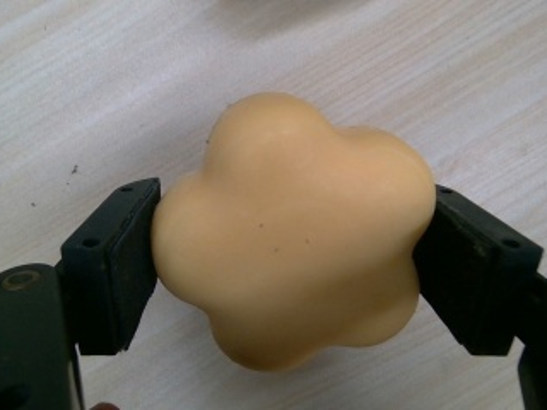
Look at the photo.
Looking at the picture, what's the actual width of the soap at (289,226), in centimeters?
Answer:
About 6 cm
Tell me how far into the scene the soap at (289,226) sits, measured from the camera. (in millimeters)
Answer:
About 77 mm
